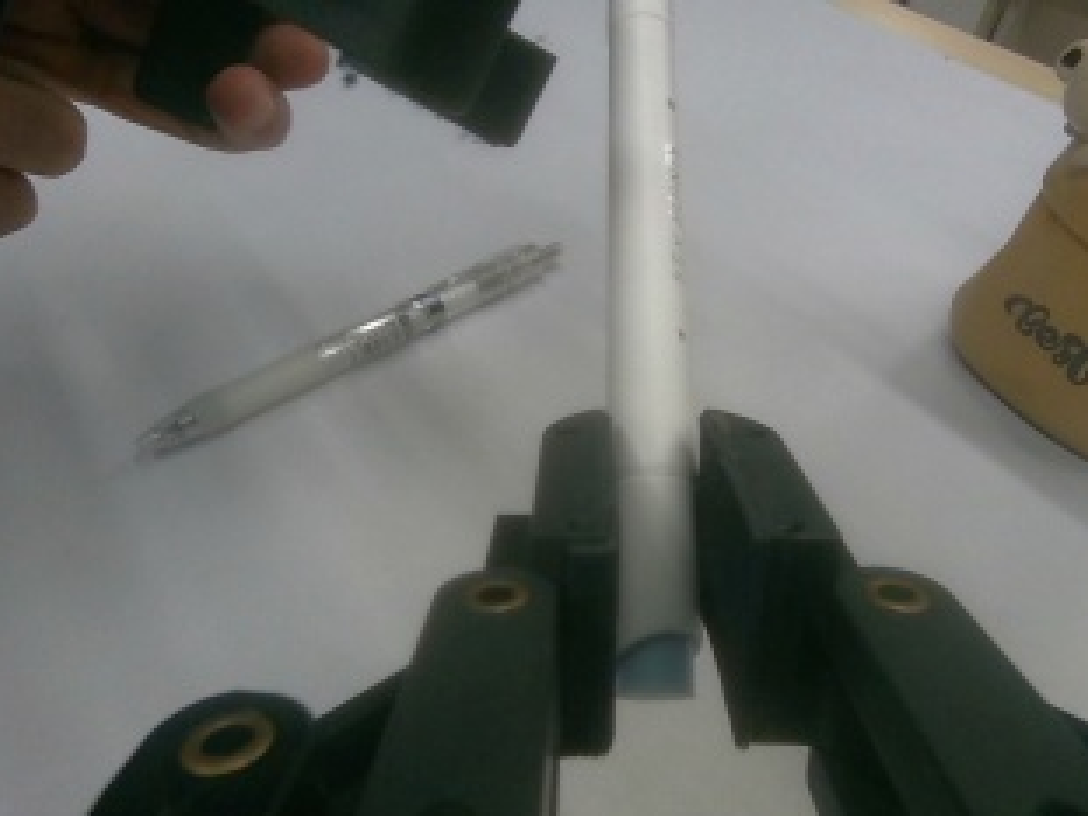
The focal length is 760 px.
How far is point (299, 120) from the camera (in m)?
0.34
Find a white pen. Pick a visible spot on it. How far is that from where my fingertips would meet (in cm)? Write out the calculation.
Where the fingertips would meet: at (646, 464), depth ≈ 11.2 cm
White pen: at (498, 274), depth ≈ 26.1 cm
Ahead = object depth - fingertip depth = 26.1 - 11.2 = 14.9 cm
Right of the fingertips ≈ -3.9 cm
Down from the fingertips ≈ -5.6 cm
Total distance = sqrt(ahead^2 + right^2 + down^2) = sqrt(14.9^2 + (-3.9)^2 + (-5.6)^2) = 16.4 cm
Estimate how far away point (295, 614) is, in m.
0.18
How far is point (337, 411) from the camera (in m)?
0.23
